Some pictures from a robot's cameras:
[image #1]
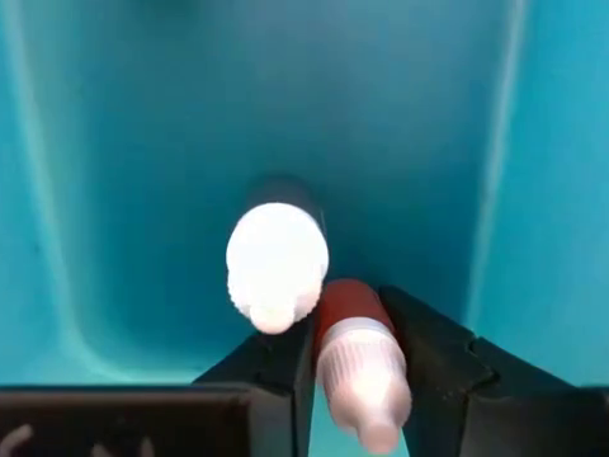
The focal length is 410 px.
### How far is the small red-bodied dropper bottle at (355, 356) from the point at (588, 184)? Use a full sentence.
The straight-line distance between the small red-bodied dropper bottle at (355, 356) and the point at (588, 184) is 2.9 inches.

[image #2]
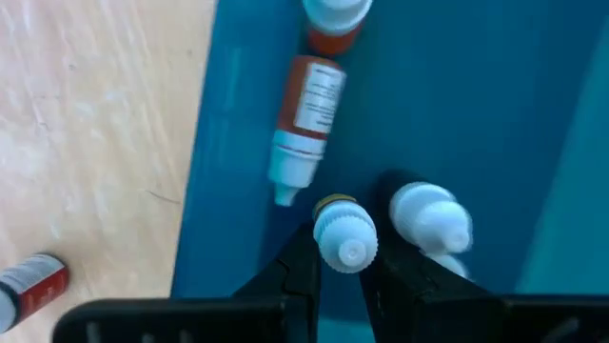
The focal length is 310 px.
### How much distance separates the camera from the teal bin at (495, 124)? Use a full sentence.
Measured from the camera, the teal bin at (495, 124) is 4.6 inches away.

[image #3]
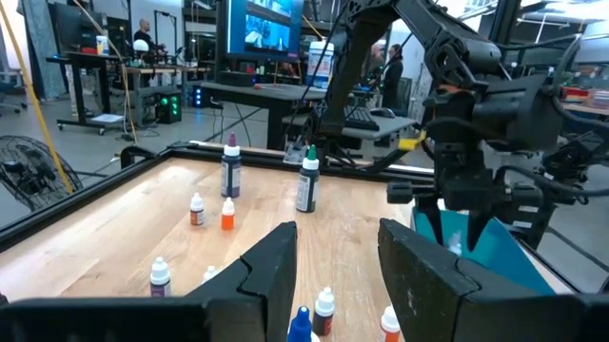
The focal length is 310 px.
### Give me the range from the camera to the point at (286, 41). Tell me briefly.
The point at (286, 41) is at a depth of 61.6 inches.

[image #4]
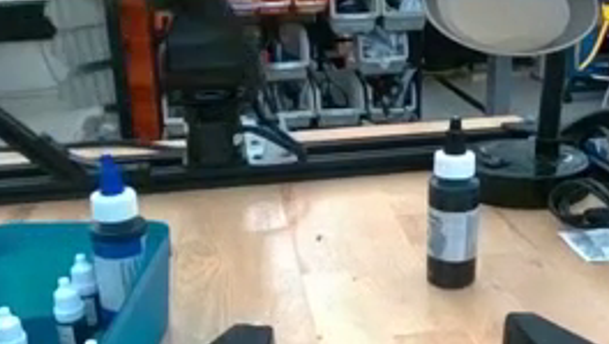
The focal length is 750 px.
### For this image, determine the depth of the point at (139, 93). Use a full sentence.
The point at (139, 93) appears at a camera distance of 104.1 inches.

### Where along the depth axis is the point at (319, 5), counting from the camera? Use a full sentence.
The point at (319, 5) has a depth from the camera of 93.2 inches.

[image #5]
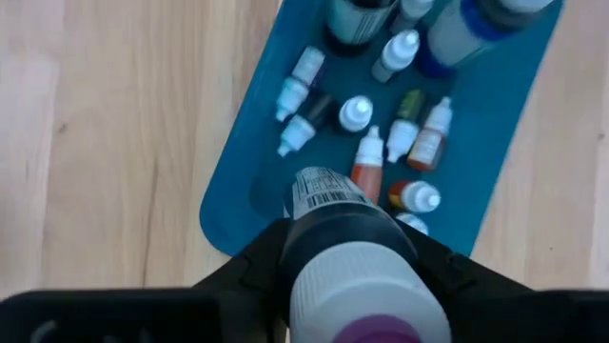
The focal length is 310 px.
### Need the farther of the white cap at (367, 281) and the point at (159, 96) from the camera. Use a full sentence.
Between the white cap at (367, 281) and the point at (159, 96), the more distant from the lens is the point at (159, 96).

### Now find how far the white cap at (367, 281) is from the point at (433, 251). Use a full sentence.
The estimated distance from the white cap at (367, 281) to the point at (433, 251) is 1.1 inches.

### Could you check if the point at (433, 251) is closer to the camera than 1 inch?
nope

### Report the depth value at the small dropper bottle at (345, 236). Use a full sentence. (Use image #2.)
By my estimate, the small dropper bottle at (345, 236) is 3.0 inches from the camera.

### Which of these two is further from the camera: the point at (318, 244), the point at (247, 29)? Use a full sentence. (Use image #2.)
Between the point at (318, 244) and the point at (247, 29), the greater distance from the camera belongs to the point at (247, 29).

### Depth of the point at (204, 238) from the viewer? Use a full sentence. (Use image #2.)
The estimated depth of the point at (204, 238) from the camera is 4.7 inches.

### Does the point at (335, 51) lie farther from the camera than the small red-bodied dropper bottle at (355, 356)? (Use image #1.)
yep

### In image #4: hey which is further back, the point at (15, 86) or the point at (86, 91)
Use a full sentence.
Comparing the point at (15, 86) with the point at (86, 91), the object at greater depth is the point at (15, 86).

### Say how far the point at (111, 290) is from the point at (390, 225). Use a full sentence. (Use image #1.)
A string stretched from the point at (111, 290) to the point at (390, 225) would measure 3.2 inches.

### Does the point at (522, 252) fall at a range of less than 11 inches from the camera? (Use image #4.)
nope

